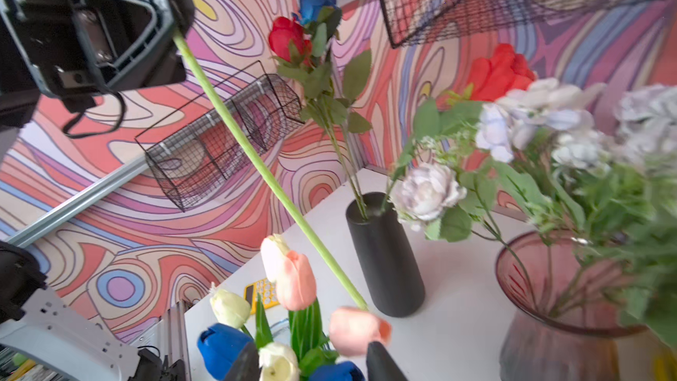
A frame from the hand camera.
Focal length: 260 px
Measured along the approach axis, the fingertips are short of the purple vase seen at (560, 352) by 10.0 centimeters.
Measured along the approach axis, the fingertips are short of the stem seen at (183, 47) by 13.1 centimeters.
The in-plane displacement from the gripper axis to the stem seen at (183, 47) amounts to 8.5 centimeters left and 9.9 centimeters up.
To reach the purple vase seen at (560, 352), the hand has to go right.
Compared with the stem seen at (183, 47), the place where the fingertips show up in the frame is lower.
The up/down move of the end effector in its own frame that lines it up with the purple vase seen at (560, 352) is 13.4 centimeters down.
